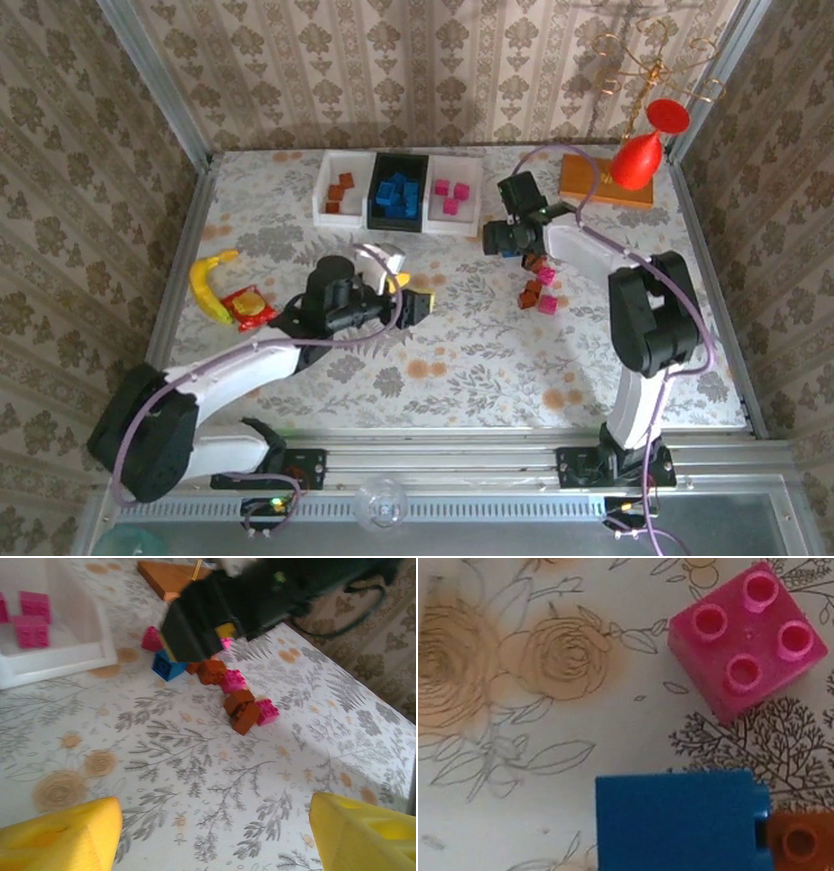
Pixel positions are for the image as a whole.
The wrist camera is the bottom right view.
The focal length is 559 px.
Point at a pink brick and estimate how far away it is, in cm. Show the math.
Pixel: (746, 641)
Endpoints: (690, 679), (796, 606)
Apparent span = √((796 − 690)² + (679 − 606)²) = 129 px
True span ≈ 3.4 cm
Depth = focal length × true span / apparent span = 559 × 3.4 / 129 = 14.7 cm
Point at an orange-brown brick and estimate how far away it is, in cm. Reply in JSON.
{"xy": [825, 870], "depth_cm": 14.2}
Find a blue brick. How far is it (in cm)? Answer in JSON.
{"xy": [679, 837], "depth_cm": 13.5}
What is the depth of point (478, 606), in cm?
17.3
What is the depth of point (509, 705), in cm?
17.0
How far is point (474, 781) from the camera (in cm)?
16.9
